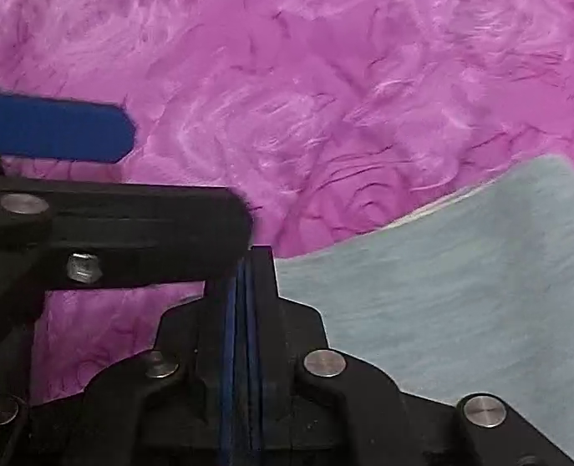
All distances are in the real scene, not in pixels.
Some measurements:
point-to-point distance the spot at (x=496, y=98)–the spot at (x=371, y=31) - 74 millimeters
real distance the spot at (x=275, y=372) to the spot at (x=488, y=304) - 88 millimeters
camera-nearest of the spot at (x=275, y=372) and the spot at (x=488, y=304) - the spot at (x=275, y=372)
nearer the camera, the spot at (x=296, y=287) or the spot at (x=502, y=431) - the spot at (x=502, y=431)
lens-to-spot at (x=496, y=98) distance - 194 millimeters
the spot at (x=371, y=31) depth (from camera) - 232 millimeters
